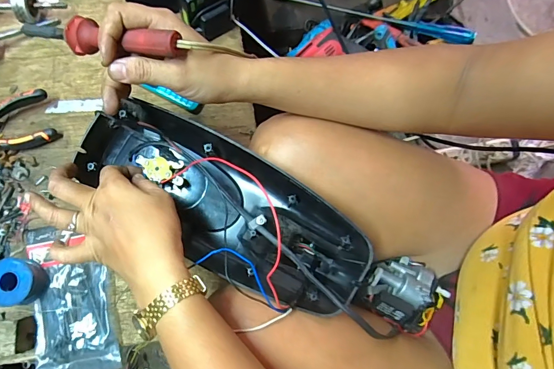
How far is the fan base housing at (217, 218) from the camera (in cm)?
36.6
